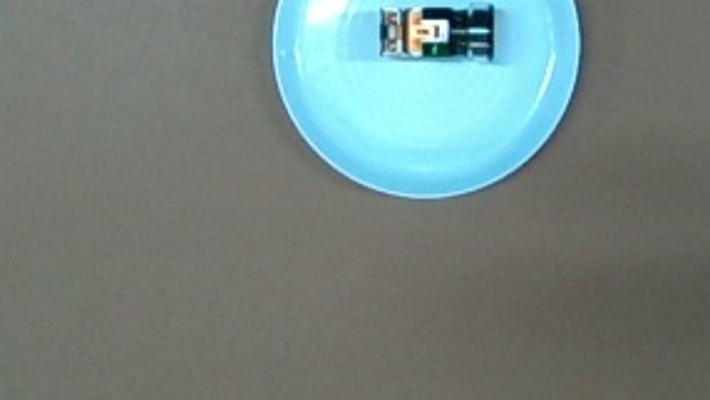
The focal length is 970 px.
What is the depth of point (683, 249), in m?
0.606
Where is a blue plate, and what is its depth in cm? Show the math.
Position in the image: (413, 127)
Opposite edges: (274, 44), (579, 44)
Apparent size = 579 - 274 = 305 px
Physical size ~ 18.6 cm
Depth = focal length * physical size / apparent size = 970 * 18.6 / 305 = 59.2 cm
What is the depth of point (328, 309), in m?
0.605
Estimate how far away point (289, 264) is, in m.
0.604
